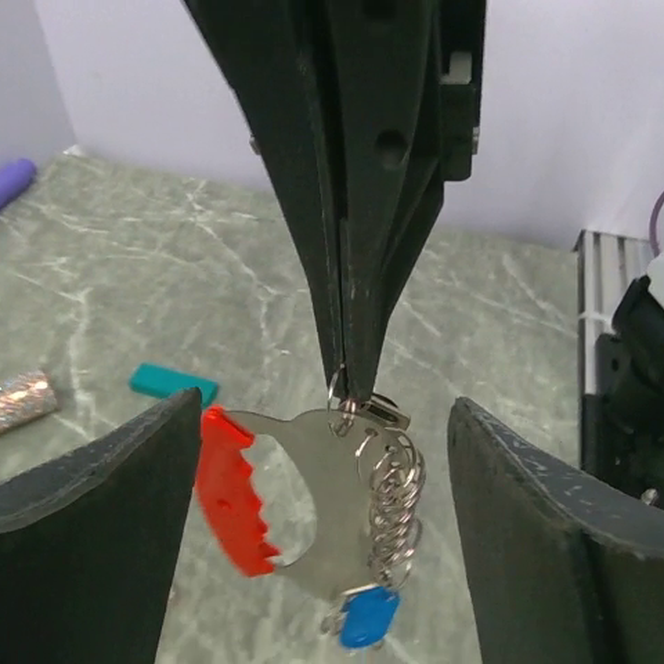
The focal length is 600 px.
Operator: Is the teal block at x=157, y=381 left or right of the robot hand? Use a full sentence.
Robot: With respect to the fingers, the teal block at x=157, y=381 is located on the left.
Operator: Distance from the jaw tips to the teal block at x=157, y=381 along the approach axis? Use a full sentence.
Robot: Along the tool axis, the teal block at x=157, y=381 sits beyond the tool tip by 0.223 m.
